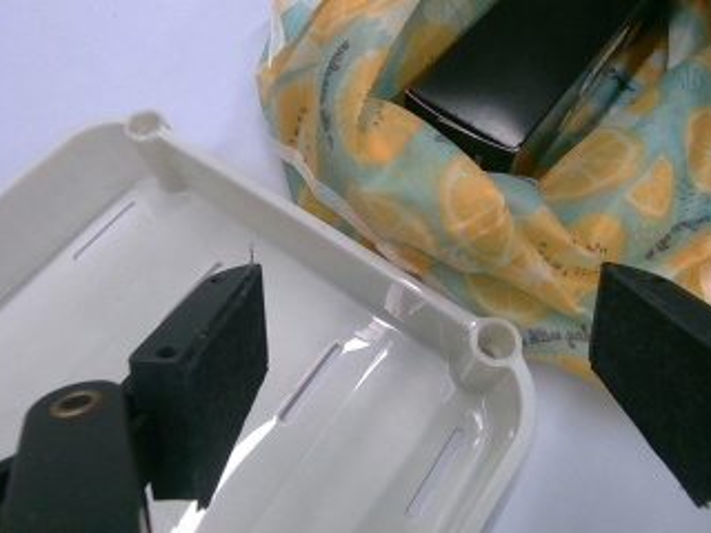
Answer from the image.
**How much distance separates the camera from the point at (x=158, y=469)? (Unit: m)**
0.070 m

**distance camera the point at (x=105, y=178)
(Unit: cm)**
21.6 cm

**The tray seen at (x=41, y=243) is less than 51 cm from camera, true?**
yes

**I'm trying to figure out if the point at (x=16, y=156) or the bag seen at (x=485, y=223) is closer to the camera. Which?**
the bag seen at (x=485, y=223)

